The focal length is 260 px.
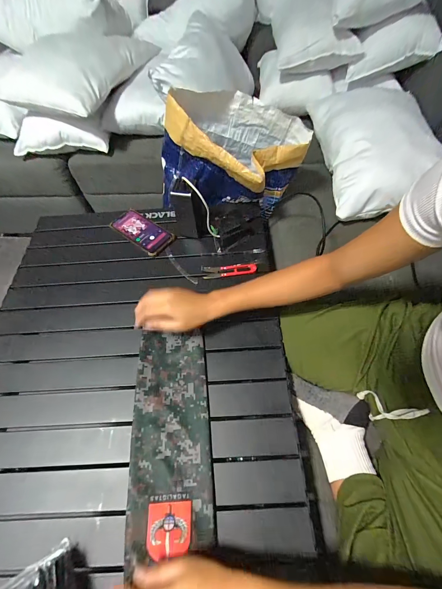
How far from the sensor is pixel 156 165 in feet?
2.99

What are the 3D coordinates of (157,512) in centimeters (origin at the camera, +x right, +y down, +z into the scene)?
(-8.9, 30.7, 37.0)

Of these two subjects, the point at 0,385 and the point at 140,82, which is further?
the point at 140,82

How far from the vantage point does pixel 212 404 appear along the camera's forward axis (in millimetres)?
445

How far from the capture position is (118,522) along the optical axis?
37.4 cm

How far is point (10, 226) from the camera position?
1213 mm

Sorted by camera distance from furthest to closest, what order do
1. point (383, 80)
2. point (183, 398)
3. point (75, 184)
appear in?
point (75, 184) > point (383, 80) > point (183, 398)

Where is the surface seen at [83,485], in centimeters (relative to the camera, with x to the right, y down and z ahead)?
(-20.9, 29.0, 39.8)

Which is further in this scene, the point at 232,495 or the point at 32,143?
the point at 32,143

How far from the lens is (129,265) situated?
611mm

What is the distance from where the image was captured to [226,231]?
1.975 feet

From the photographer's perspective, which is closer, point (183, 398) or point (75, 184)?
point (183, 398)

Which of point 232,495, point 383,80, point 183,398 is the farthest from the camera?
point 383,80

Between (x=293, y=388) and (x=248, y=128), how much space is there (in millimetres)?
629

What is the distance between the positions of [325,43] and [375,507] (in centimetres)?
121.3

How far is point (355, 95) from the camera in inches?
31.41

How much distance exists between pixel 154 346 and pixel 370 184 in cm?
62.5

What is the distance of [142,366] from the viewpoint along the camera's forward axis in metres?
0.47

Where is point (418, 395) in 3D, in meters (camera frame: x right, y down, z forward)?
(0.282, 0.144, 0.375)

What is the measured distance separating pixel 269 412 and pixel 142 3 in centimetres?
151.4

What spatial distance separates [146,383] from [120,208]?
2.855 ft

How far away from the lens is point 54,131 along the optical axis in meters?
0.86

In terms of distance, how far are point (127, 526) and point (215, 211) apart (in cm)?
66.4
